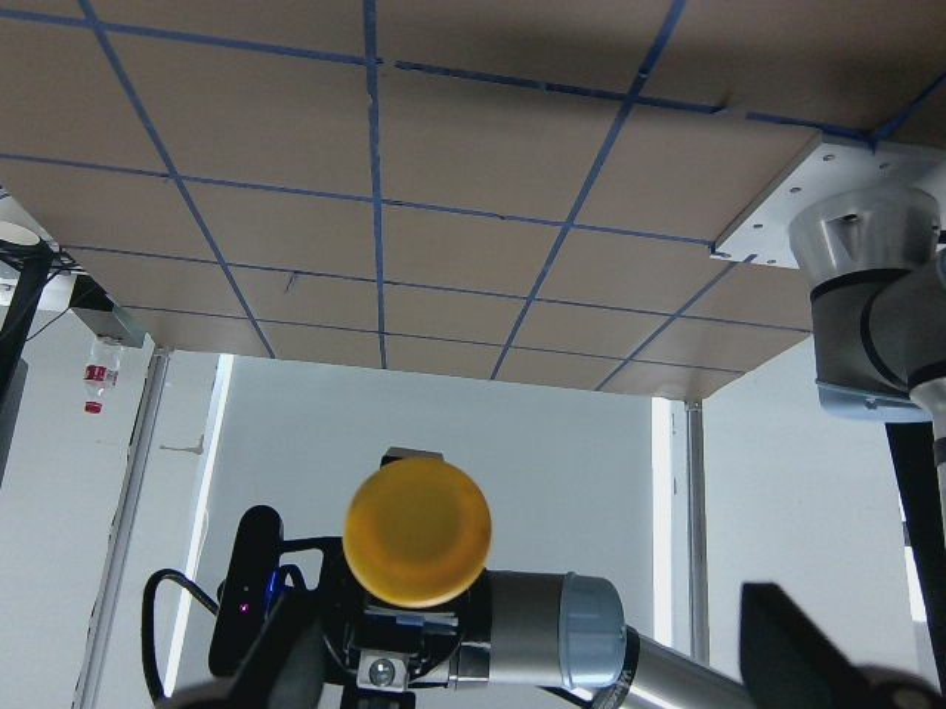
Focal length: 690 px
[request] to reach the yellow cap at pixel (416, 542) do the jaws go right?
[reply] No.
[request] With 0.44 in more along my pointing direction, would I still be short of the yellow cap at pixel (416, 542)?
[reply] Yes.
